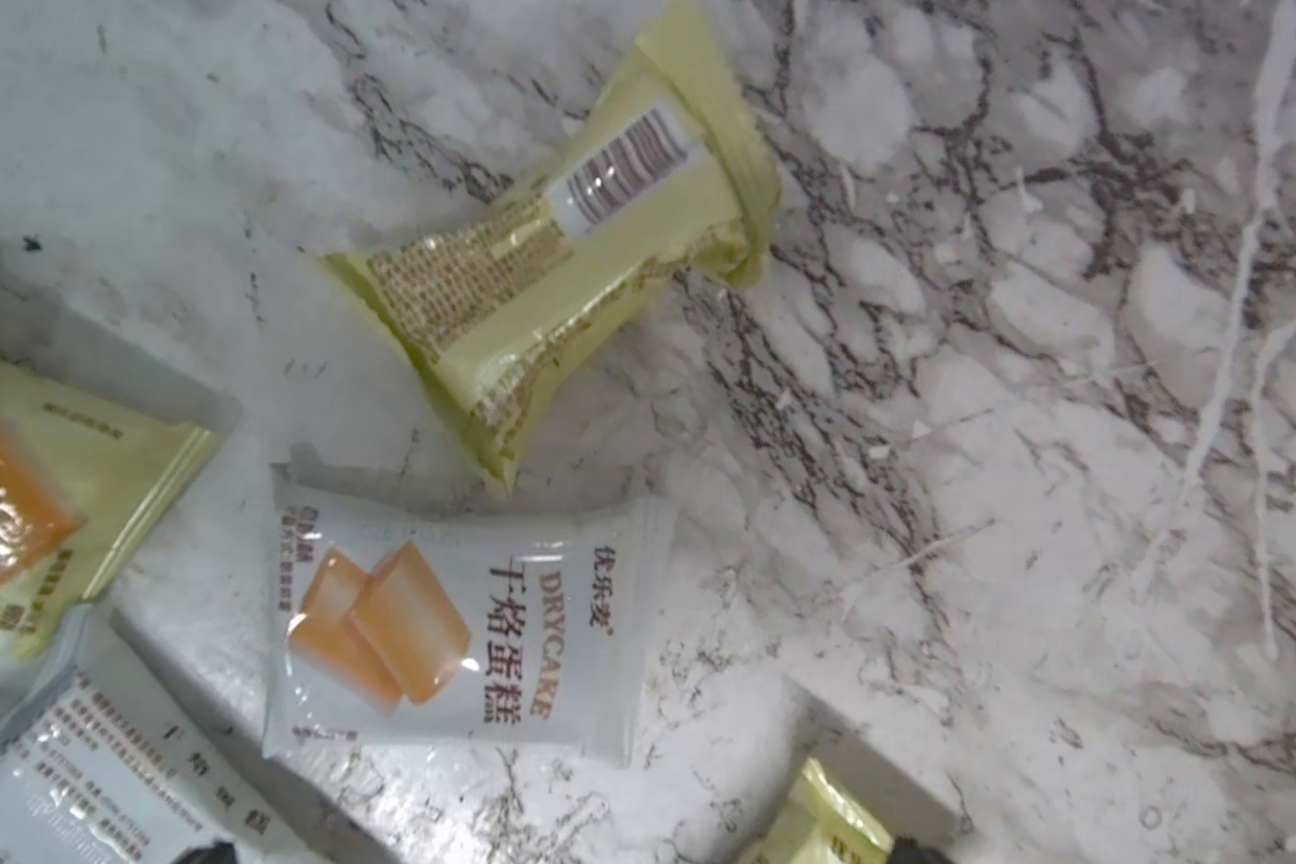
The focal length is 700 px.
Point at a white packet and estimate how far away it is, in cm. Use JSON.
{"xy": [476, 627], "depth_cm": 13.4}
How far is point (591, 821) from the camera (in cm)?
15.5
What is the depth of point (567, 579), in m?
0.14
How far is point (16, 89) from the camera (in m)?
0.13
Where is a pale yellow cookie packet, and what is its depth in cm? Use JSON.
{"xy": [503, 297], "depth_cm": 12.1}
